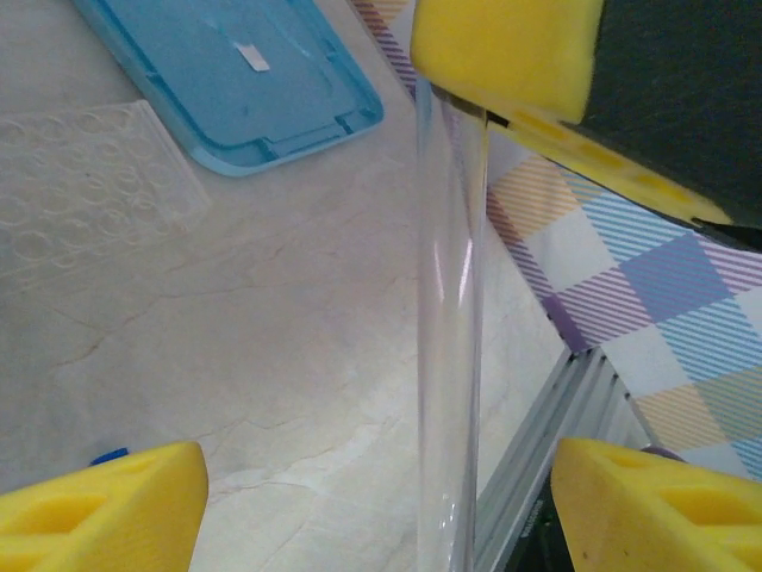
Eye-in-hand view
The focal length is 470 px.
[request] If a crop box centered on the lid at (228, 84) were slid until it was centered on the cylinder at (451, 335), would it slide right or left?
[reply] Right
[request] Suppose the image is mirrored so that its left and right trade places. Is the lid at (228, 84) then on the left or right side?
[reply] Right
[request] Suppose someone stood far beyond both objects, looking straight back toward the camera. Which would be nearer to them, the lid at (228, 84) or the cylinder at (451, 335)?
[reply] The lid
